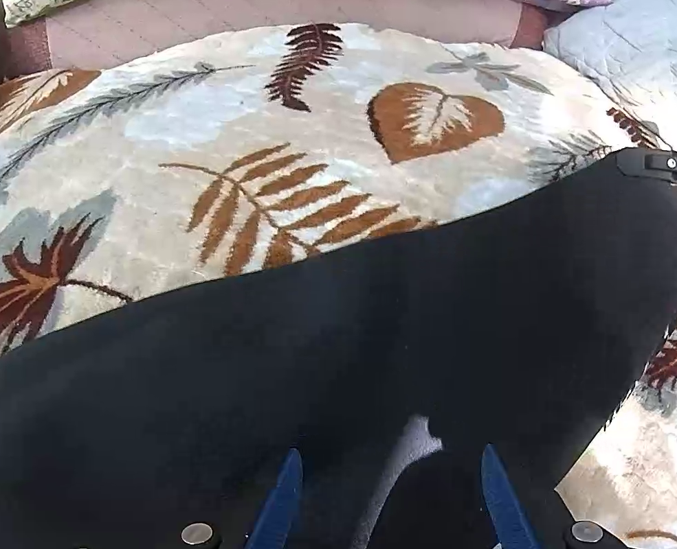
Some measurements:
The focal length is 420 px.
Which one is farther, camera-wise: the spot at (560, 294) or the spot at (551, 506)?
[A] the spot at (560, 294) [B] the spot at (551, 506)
A
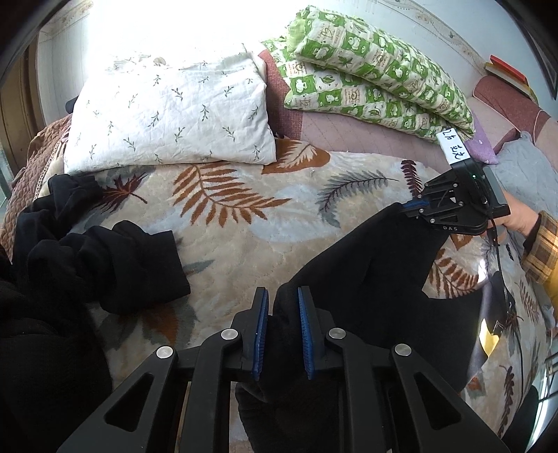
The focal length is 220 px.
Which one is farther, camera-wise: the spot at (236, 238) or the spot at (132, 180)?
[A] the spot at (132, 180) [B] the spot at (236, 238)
A
